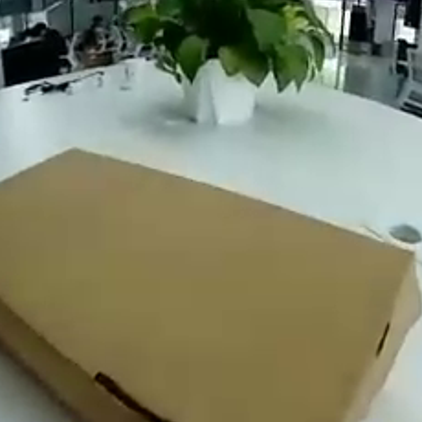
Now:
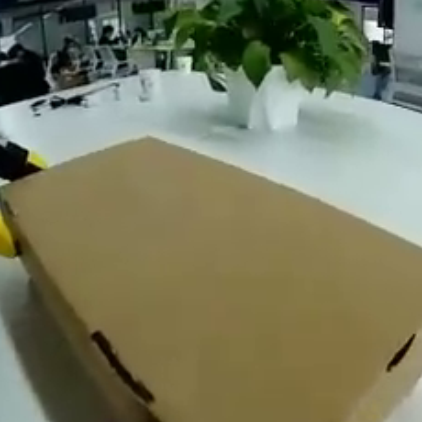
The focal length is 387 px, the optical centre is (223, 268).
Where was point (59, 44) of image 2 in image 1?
[87, 23]
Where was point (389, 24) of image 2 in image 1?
[416, 24]
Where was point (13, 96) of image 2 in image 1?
[23, 76]
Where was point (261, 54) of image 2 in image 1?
[196, 48]
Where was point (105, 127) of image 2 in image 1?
[72, 116]
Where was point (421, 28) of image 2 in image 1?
out of view
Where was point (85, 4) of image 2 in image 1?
out of view
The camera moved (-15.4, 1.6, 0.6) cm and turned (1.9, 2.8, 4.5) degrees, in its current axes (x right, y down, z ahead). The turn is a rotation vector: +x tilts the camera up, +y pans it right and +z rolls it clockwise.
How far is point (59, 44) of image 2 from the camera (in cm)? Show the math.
Same point in image 1: (87, 23)
Lens distortion: too large to triangulate
Depth: about 545.7 cm
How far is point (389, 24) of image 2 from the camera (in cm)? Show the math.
Same point in image 1: (416, 24)
Lens distortion: too large to triangulate
Depth: about 449.0 cm
